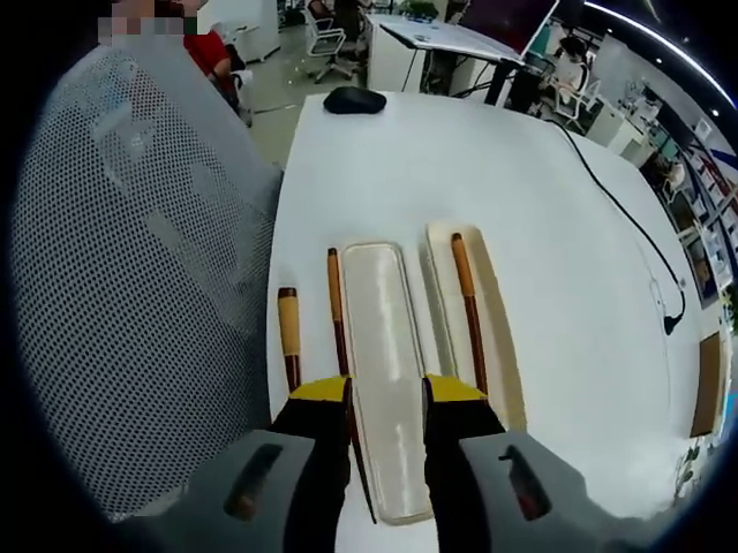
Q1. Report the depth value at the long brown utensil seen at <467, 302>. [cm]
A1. Approximately 19.3 cm

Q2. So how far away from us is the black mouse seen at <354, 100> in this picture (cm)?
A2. Approximately 31.1 cm

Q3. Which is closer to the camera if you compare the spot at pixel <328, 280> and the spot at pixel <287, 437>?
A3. The spot at pixel <287, 437>

